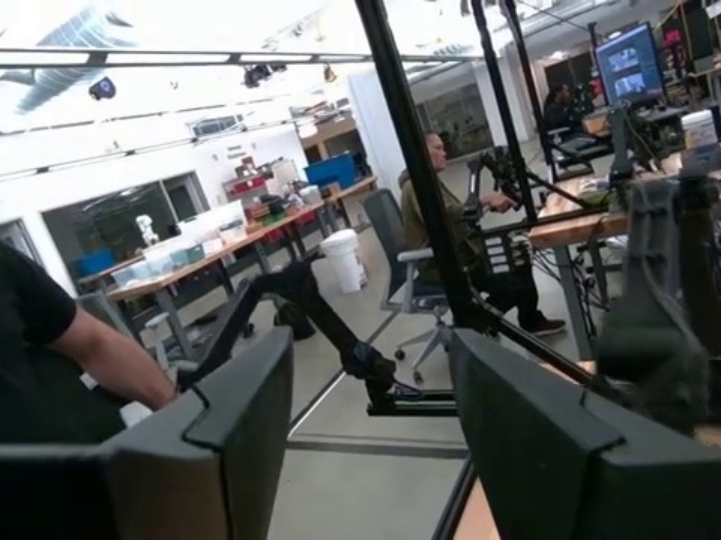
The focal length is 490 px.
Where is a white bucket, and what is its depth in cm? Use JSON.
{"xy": [341, 245], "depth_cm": 501.2}
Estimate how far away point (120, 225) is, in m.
5.08
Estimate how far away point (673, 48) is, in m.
4.84
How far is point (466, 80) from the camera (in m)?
5.41
